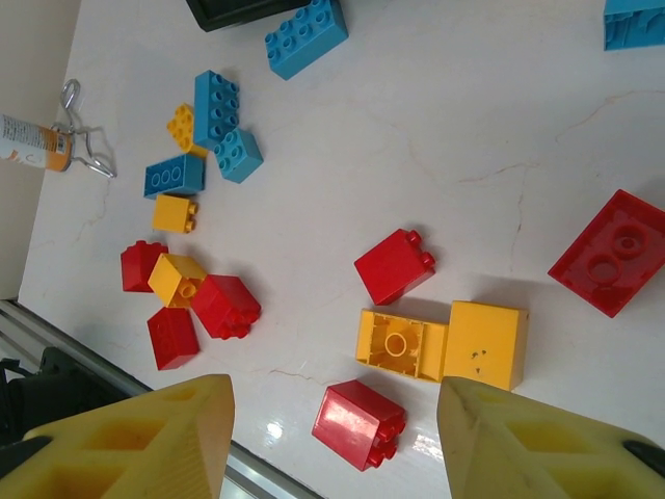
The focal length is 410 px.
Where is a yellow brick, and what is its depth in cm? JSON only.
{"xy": [177, 278], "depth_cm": 33.6}
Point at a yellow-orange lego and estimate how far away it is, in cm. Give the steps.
Position in the image: (402, 345)
Endpoints: (396, 371), (407, 318)
Size in the image = √((407 - 396)² + (371 - 318)²) = 54 px
True size ≈ 3.0 cm
Distance from the camera = focal length · true size / size in the image = 410 · 3.0 / 54 = 22.8 cm
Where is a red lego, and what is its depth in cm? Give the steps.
Position in the image: (617, 254)
Endpoints: (581, 296), (657, 208)
Size in the image = √((657 - 581)² + (296 - 208)²) = 116 px
True size ≈ 4.7 cm
Distance from the camera = focal length · true size / size in the image = 410 · 4.7 / 116 = 16.6 cm
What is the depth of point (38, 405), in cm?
40.1
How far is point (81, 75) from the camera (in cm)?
57.5
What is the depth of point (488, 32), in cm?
24.4
